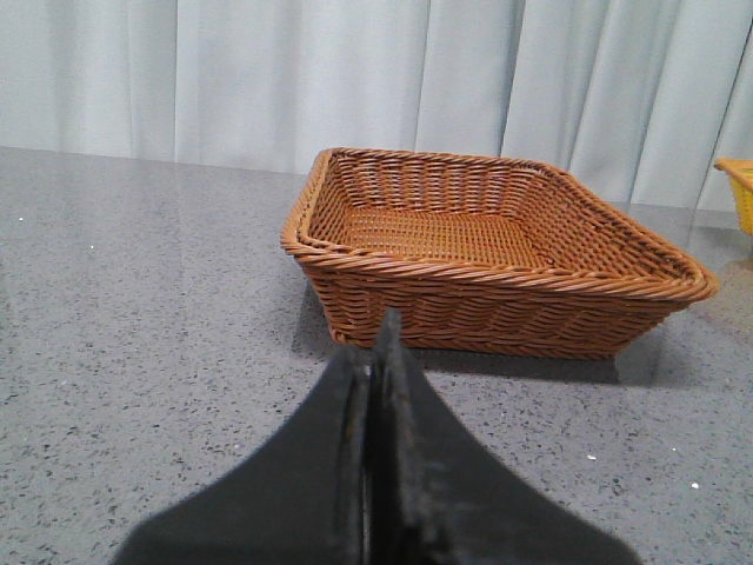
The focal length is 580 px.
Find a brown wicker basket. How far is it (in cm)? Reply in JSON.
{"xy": [495, 300], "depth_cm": 30.7}
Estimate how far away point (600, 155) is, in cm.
78.2
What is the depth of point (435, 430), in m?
0.080
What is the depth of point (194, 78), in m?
0.737
